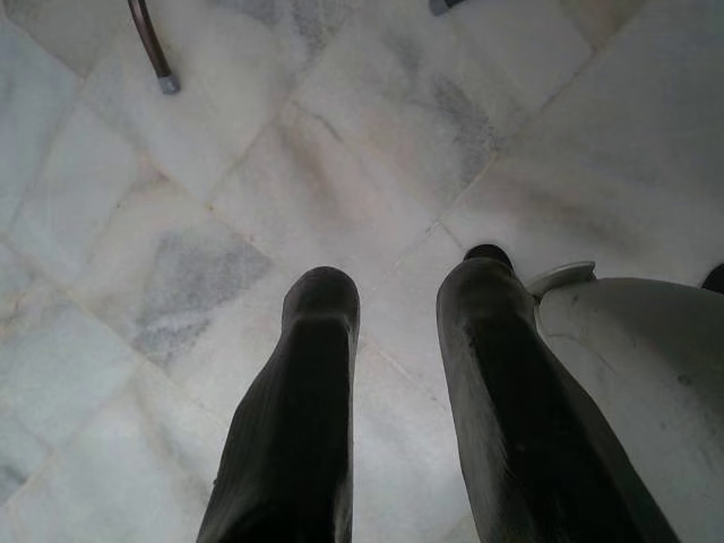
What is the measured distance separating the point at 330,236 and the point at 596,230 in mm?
339

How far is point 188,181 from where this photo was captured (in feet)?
2.124

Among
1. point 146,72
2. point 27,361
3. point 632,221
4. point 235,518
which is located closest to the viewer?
point 235,518

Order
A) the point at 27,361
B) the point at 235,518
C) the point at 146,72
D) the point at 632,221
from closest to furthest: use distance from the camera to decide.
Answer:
1. the point at 235,518
2. the point at 632,221
3. the point at 146,72
4. the point at 27,361

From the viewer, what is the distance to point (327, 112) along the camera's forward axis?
2.013 feet

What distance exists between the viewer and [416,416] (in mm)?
632

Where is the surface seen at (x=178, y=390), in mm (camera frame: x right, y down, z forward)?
(-276, 177, 679)

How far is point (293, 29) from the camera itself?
2.008ft

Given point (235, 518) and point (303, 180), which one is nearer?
point (235, 518)

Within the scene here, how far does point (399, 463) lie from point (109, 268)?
1.651ft

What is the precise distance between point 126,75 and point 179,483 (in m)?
0.596

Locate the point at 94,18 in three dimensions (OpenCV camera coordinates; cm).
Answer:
(-38.1, -35.2, 64.7)

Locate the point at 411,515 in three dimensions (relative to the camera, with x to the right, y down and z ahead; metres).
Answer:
(0.062, 0.341, 0.643)

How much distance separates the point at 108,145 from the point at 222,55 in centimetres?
20.9

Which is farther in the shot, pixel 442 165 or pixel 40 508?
pixel 40 508

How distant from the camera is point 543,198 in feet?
1.915

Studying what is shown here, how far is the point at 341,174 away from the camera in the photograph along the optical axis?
0.617 meters

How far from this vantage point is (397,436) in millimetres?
638

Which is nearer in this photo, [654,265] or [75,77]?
[654,265]

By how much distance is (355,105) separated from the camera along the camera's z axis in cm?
60.8

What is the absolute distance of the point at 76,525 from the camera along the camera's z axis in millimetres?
722

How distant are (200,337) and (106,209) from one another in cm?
23.0

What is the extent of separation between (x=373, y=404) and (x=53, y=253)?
52.3cm
